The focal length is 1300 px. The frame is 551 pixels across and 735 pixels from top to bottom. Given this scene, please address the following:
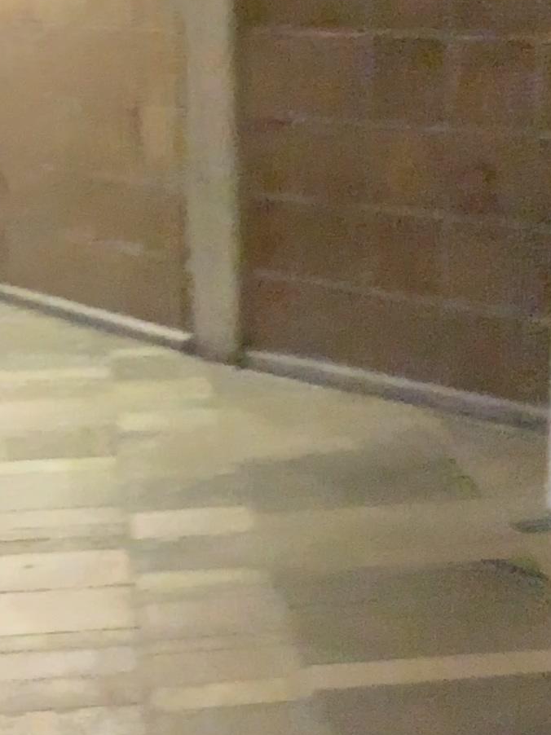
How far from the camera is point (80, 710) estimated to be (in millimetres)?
2450

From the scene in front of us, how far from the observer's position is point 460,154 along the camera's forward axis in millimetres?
3598

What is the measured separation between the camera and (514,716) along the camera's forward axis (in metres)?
2.45

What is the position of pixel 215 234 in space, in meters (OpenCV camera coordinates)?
(-0.19, -0.42, 4.10)

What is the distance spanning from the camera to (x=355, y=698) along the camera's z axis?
2501mm

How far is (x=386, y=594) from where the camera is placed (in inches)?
114

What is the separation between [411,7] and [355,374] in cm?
111

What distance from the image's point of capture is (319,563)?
3031 mm

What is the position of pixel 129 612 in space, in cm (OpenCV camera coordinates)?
(-31, 52, 280)

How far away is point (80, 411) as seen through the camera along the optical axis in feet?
12.9

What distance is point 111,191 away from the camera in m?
4.35

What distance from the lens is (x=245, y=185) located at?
4000 mm

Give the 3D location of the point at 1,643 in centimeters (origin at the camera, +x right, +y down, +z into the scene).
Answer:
(-56, 56, 267)

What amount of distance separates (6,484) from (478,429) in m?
1.34
